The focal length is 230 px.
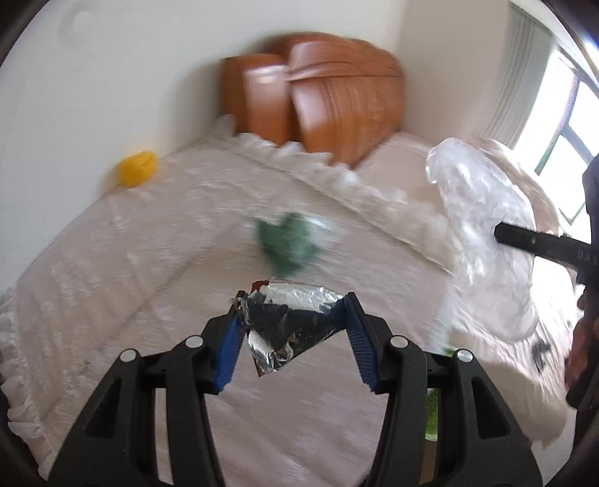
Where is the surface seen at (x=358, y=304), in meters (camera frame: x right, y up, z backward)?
(0.029, -0.028, -0.102)

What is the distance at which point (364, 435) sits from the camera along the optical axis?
0.157m

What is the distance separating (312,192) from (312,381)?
0.277m

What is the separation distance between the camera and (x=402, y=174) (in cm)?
104.4

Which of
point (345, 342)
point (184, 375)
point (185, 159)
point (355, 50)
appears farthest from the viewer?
point (355, 50)

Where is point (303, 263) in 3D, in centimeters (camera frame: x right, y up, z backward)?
(0.9, -2.4, -27.9)

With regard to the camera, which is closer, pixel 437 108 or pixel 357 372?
pixel 357 372

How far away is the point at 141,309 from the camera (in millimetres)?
215

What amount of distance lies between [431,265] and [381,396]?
200 millimetres

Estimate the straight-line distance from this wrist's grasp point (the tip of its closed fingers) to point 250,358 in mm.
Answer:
115

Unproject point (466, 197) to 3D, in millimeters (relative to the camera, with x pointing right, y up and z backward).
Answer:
(123, 33, -130)

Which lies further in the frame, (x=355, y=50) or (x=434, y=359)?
(x=355, y=50)

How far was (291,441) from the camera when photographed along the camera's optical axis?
15.3cm

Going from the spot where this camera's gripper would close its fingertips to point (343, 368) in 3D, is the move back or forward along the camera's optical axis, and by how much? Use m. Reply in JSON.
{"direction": "forward", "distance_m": 0.073}

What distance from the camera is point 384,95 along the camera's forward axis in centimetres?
95.8

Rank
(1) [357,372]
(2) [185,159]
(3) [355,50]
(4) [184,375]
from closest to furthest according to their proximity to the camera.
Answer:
(4) [184,375] → (1) [357,372] → (2) [185,159] → (3) [355,50]

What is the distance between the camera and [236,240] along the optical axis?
0.292 metres

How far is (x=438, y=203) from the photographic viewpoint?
94.3 centimetres

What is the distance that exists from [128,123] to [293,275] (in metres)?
0.426

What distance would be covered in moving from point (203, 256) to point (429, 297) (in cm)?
29.7

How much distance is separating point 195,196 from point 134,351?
318 mm

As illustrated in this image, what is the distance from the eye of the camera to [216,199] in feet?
1.113

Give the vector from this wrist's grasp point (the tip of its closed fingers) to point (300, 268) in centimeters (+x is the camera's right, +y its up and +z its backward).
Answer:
(0.6, 0.6, -14.2)

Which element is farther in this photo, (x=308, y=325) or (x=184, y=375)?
(x=308, y=325)

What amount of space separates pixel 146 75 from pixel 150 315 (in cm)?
43.1

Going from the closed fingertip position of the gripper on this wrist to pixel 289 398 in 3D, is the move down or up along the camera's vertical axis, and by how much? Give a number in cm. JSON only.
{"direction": "down", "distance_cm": 11.0}

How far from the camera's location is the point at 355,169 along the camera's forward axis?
3.277 feet
